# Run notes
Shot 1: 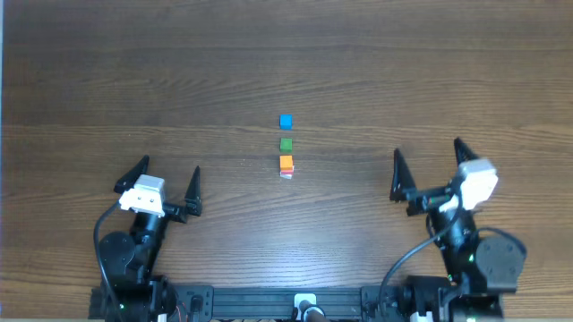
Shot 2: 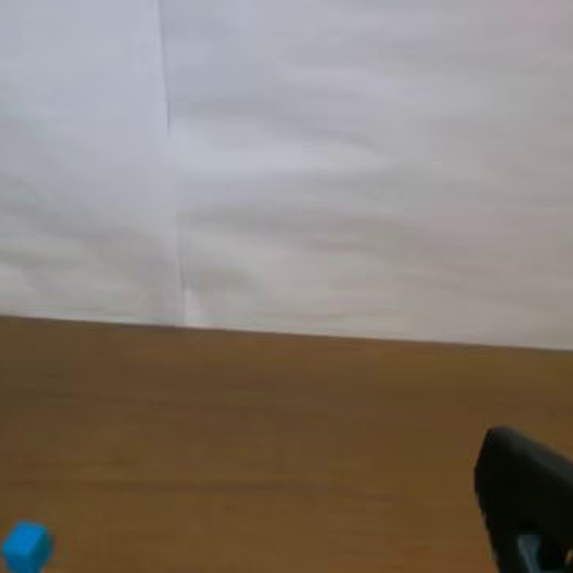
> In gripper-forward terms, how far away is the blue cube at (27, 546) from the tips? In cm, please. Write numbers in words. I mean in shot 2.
nineteen centimetres
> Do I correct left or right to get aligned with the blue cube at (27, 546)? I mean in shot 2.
left
